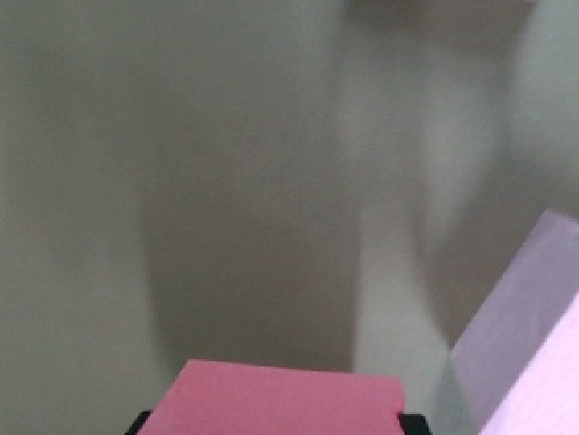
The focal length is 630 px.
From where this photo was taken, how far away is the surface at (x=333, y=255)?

21.5 cm.

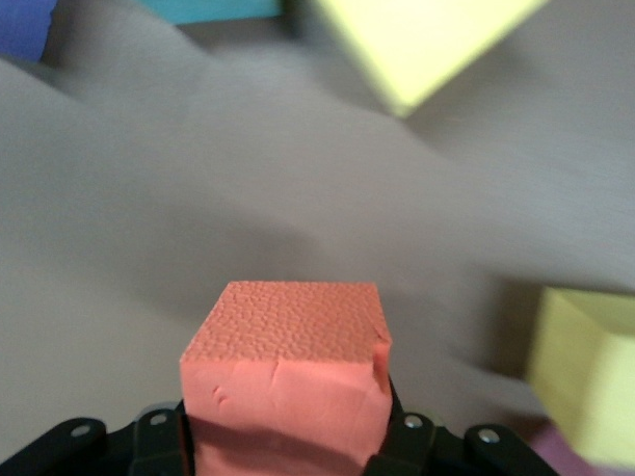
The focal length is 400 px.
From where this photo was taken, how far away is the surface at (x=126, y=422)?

26.9 cm.

